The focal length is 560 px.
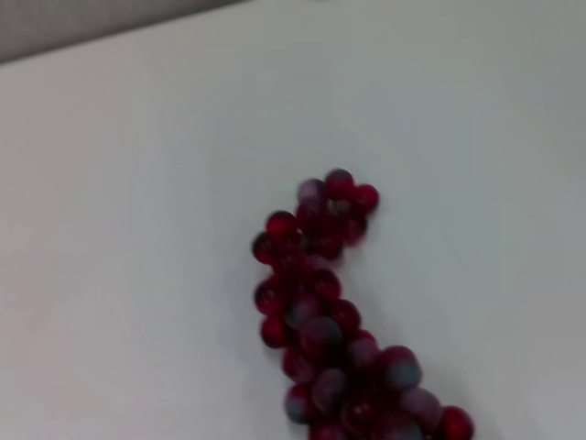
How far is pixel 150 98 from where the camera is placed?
396mm

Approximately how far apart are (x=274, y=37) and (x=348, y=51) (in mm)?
58

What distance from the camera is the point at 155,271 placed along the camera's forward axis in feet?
1.04

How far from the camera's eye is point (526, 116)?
34.6 centimetres

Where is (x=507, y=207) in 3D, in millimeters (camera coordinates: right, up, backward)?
(123, 8, -313)

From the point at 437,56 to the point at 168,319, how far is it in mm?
249

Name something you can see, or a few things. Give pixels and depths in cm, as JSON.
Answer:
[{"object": "grape", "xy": [330, 313], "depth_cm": 25.8}]

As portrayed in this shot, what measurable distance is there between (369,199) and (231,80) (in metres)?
0.15

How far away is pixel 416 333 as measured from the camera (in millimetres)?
281

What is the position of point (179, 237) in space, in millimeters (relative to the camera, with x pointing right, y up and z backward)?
(-63, -9, -329)

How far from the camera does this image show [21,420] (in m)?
0.28

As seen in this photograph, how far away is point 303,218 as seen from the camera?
29.7 cm

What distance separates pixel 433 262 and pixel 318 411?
10.9 cm

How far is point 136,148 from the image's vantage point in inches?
14.65

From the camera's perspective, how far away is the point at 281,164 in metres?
0.35

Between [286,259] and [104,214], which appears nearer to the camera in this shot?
[286,259]

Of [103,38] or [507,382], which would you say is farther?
[103,38]
